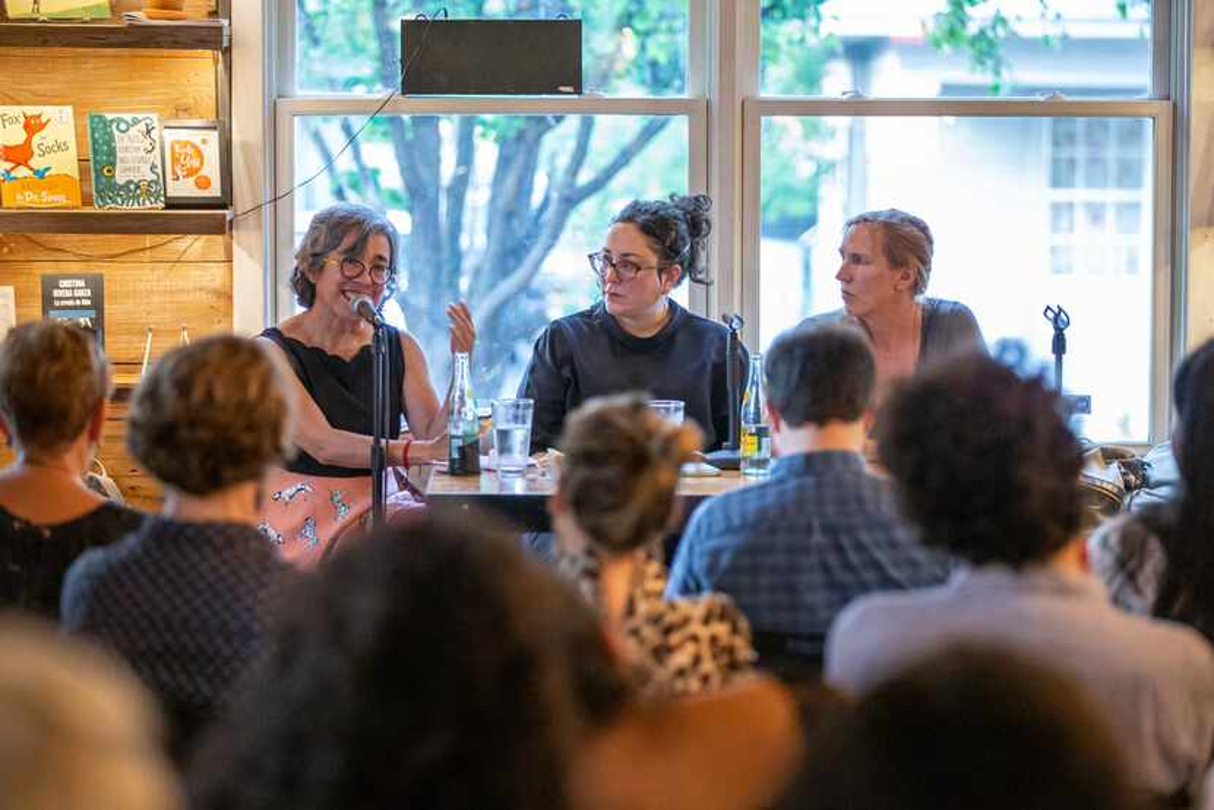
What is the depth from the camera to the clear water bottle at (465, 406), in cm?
594.3
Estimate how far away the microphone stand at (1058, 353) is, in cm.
687.6
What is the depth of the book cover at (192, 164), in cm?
748.9
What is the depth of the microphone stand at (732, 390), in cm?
658.6
